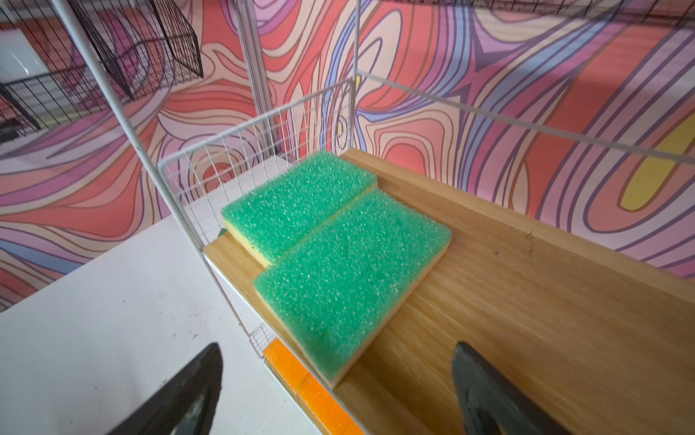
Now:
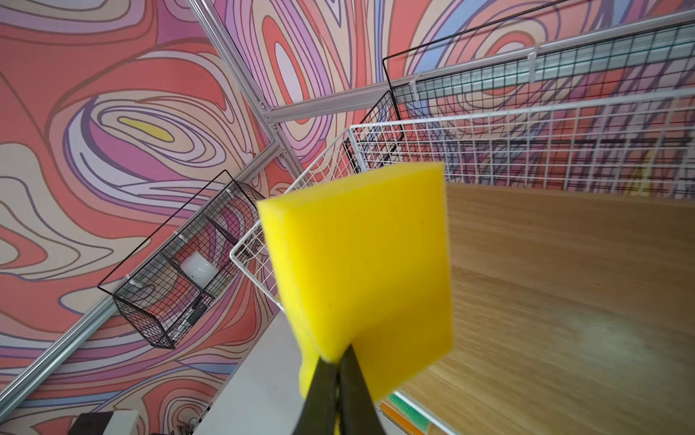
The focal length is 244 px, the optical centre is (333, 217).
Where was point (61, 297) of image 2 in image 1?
out of view
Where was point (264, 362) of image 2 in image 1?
[122, 268]
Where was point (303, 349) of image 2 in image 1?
moved
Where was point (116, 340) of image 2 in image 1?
out of view
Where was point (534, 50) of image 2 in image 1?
out of view
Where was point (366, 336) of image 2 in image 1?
moved
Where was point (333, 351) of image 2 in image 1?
moved
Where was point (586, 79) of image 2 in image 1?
out of view
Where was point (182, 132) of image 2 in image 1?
out of view
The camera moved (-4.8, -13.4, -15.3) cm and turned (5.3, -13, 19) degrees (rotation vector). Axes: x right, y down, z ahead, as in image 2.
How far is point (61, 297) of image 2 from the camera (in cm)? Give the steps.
Same point in image 1: out of view, so can't triangulate
Depth by eye ≈ 48.9 cm
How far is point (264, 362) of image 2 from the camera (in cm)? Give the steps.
Same point in image 1: (122, 268)
Lens distortion: small, but non-square pixels can throw off triangulation
Depth by eye ≈ 69.6 cm
